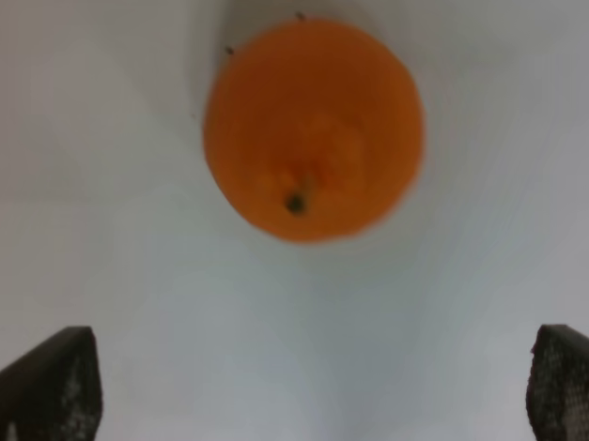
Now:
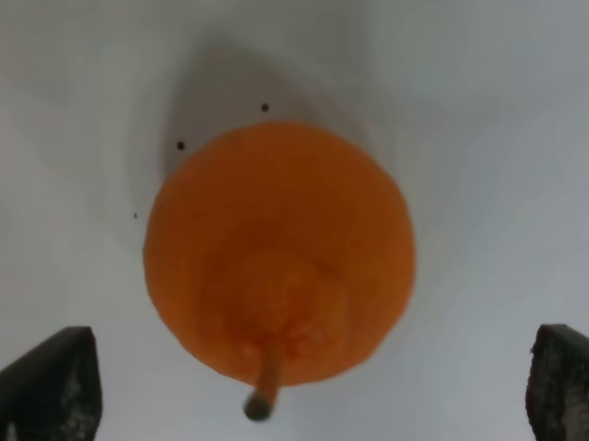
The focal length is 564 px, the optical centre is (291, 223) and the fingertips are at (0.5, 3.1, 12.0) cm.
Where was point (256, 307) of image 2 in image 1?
[293, 144]
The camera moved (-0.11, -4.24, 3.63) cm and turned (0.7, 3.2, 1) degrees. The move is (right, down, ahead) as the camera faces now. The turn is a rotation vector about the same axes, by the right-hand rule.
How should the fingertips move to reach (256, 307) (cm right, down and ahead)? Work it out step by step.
In image 1: (293, 144)
Lens distortion: small
Without the rotation = (293, 144) rotated by (-0.7, -3.2, -1) degrees = (260, 151)
Disparity in y = 151 - 307 = -156 px
Pixels from centre = 151 - 223 = -72 px
Depth = (focal length * move down - pixels from centre * move ahead) / disparity = (564 * (-4.24) - (-72) * 3.63) / (-156) = (-2391.36 - (-261.36)) / (-156) = -2130 / (-156) = 13.7 cm
Right of the camera = (x - centre x) * depth / focal length = (256 - 291) * 13.7 / 564 = -0.9 cm
Down from the camera = (y - centre y) * depth / focal length = (307 - 223) * 13.7 / 564 = 2.0 cm
From the fingertips = (right, down, depth) - fingertips = (-0.9, 2.0, 13.7) - (0.5, 3.1, 12.0) = (-1.4, -1.1, 1.7) cm
If I closed now, would that point be between the fingertips? no
